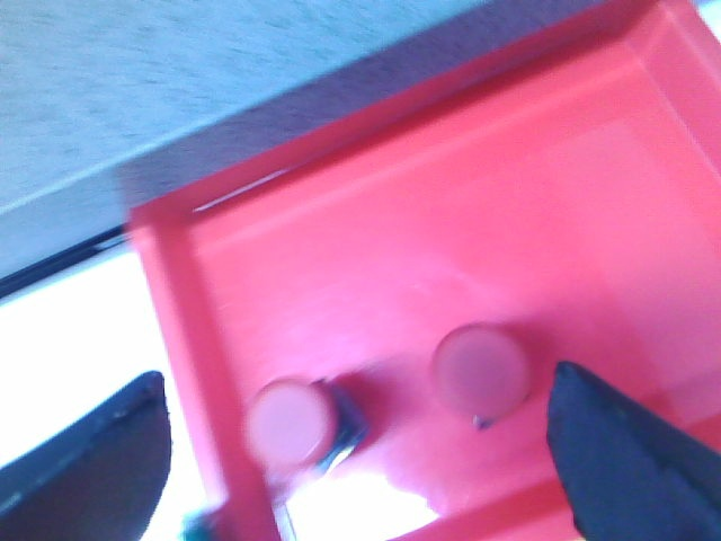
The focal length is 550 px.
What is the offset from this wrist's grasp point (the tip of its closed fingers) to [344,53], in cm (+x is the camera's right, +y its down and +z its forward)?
(-0.9, -12.4, 13.7)

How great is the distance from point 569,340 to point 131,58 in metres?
0.26

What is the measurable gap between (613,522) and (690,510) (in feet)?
0.08

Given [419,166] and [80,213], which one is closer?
[80,213]

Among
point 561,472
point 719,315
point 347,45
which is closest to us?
point 561,472

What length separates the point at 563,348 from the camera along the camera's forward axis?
0.29 meters

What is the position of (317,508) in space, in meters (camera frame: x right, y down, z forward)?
(-0.021, 0.131, 0.291)

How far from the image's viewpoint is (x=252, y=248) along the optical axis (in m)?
0.34

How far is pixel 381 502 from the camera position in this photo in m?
0.29

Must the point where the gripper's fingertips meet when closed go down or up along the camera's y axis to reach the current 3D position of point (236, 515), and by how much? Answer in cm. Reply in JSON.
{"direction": "down", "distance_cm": 9.1}

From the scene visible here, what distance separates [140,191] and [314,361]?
130 mm

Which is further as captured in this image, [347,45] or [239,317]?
[239,317]

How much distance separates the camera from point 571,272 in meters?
0.30

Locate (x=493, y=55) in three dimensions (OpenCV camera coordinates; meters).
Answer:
(0.071, -0.105, 0.290)

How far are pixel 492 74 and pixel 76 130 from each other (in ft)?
0.74

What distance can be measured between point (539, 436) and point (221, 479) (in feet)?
0.52

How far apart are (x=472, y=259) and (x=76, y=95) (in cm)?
22.2

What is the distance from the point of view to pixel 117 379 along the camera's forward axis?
1.101 feet

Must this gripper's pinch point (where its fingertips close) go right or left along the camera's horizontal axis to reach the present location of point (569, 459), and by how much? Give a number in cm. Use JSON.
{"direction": "right", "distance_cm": 3.7}

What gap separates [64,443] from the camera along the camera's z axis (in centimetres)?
8.4

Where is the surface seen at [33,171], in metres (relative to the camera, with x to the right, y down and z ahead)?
(-0.155, -0.041, 0.268)

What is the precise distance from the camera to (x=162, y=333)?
303 mm

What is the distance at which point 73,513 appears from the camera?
0.08 metres

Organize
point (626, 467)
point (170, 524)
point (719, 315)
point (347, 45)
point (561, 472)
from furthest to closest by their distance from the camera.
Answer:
point (170, 524), point (719, 315), point (347, 45), point (561, 472), point (626, 467)

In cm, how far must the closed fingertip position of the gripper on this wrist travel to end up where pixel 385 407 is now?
18.9

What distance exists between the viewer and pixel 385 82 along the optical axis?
0.27 meters

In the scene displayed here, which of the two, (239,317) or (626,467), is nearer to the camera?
(626,467)
